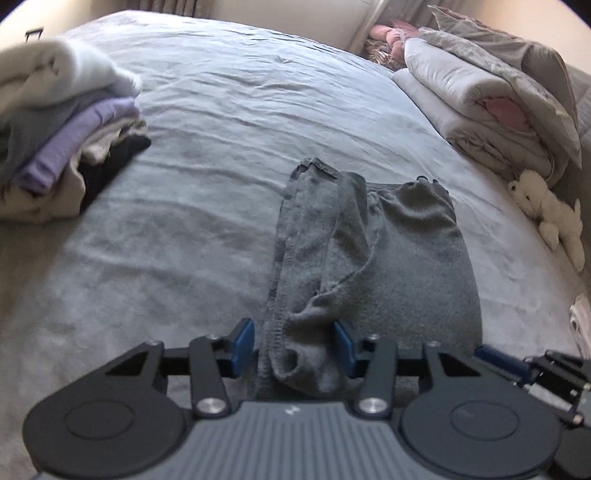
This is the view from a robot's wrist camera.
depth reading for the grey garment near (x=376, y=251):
187 mm
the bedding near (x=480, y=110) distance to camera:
476 mm
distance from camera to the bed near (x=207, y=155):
239 mm
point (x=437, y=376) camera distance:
66 mm
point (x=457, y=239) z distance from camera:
217 mm
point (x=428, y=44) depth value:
671 mm
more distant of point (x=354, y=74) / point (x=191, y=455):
point (x=354, y=74)
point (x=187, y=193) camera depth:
204 mm
